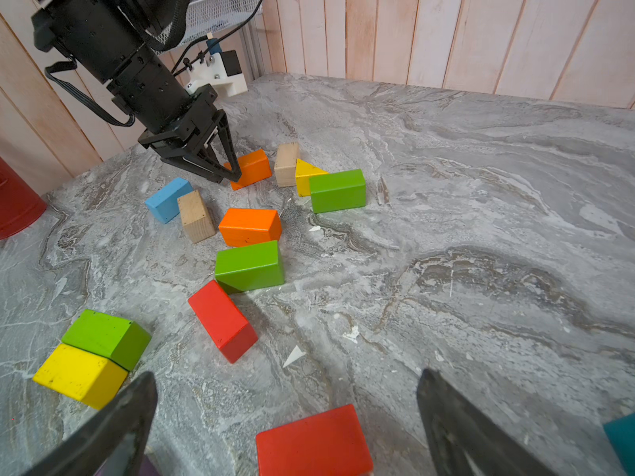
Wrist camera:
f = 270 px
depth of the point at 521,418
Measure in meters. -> 0.174 m
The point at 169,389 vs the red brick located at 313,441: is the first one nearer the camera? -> no
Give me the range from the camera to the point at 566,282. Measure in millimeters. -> 228 mm
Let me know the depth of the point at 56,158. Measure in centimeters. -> 47.6 cm
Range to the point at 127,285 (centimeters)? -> 27.4 cm
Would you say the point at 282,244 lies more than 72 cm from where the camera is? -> no
